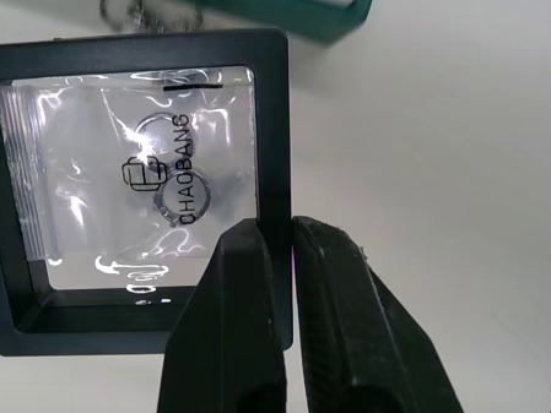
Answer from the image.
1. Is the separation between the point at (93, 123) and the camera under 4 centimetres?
No
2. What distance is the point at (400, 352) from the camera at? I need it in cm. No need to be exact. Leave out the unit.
7
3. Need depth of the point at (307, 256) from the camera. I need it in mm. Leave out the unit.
87
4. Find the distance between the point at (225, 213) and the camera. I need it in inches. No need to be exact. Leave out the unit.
4
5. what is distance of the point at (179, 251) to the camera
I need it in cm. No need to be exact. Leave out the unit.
11
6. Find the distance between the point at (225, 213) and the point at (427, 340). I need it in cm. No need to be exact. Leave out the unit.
6
